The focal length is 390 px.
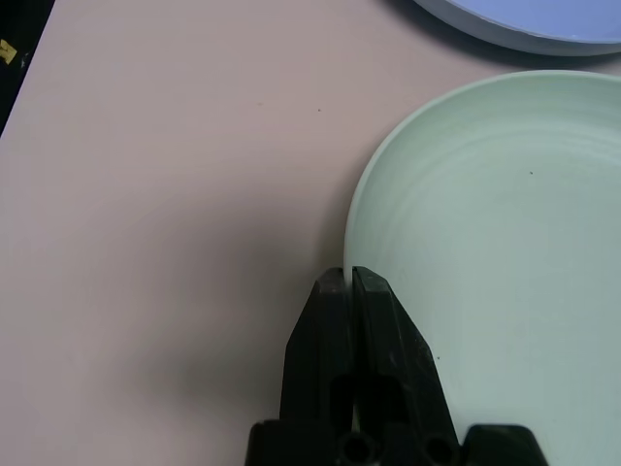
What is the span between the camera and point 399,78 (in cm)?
16.8

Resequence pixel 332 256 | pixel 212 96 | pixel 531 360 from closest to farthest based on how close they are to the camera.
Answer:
pixel 531 360, pixel 332 256, pixel 212 96

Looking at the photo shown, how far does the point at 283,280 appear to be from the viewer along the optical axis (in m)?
0.14

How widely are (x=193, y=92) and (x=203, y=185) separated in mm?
46

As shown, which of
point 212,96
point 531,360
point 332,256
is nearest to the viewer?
point 531,360

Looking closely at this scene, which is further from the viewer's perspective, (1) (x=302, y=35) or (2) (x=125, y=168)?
(1) (x=302, y=35)

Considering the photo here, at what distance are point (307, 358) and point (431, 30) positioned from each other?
16.6 centimetres

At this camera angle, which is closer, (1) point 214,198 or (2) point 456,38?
(1) point 214,198

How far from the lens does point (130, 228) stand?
14.6 centimetres

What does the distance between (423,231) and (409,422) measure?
3.09 inches

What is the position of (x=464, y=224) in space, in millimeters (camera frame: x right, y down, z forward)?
(53, -4, 133)

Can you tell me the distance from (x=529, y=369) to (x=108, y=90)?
7.73 inches

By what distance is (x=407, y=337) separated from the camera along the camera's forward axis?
0.08 m

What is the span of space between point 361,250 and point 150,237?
0.266ft

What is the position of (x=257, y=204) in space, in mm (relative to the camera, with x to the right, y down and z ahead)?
(-22, -13, 150)

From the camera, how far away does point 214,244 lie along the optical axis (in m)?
0.14

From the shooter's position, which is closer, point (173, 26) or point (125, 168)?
point (125, 168)

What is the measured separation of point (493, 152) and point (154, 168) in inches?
5.22

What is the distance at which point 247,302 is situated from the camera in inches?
5.45

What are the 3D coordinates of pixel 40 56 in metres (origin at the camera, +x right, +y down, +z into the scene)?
(-0.125, -0.083, 0.171)

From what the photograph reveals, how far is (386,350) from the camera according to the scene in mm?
79

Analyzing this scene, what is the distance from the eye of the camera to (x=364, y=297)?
9.5 centimetres

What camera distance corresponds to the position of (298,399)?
7.0 cm
